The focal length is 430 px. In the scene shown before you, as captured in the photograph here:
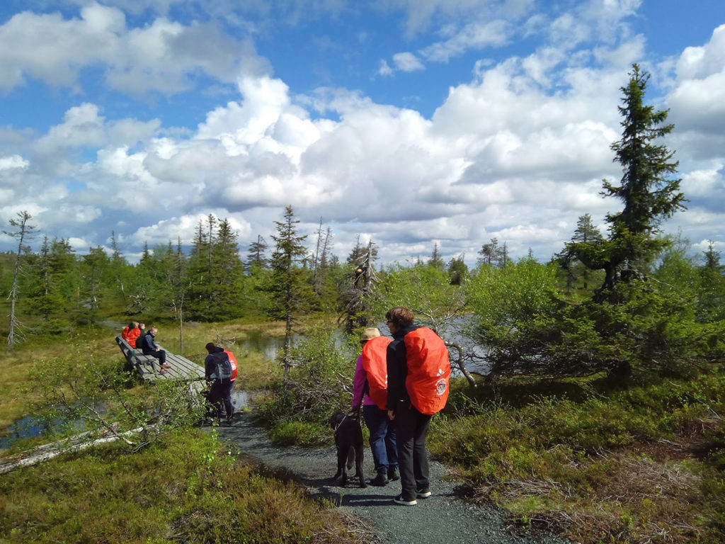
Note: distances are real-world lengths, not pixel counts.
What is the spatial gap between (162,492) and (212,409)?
3.27m

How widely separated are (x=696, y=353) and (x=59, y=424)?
1131 cm

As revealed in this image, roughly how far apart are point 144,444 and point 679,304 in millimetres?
10564

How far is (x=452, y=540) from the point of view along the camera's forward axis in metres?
3.91

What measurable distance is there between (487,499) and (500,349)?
6.01 m

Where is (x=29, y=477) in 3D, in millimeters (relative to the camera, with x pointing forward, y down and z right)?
(7496, 3606, -5840)

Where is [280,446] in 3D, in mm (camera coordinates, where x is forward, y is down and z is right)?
(8328, 3399, -1606)

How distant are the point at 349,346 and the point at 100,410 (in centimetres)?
876

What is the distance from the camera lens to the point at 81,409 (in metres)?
7.36

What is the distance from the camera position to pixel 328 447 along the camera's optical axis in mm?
7738

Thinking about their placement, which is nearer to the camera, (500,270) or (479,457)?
(479,457)

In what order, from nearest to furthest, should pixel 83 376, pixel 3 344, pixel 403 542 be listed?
pixel 403 542
pixel 83 376
pixel 3 344

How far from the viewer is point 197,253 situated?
6156 centimetres

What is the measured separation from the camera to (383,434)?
516cm

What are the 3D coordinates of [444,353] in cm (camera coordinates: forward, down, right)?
(449, 86, 87)

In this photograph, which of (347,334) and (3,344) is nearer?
(347,334)

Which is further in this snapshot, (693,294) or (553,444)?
(693,294)

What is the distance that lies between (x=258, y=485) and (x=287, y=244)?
50.8ft

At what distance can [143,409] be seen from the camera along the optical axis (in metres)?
8.39

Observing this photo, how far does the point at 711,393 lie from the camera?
6840 mm

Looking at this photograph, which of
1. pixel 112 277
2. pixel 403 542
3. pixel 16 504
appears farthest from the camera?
pixel 112 277

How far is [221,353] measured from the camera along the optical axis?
9727 mm

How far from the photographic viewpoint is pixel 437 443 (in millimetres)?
6711
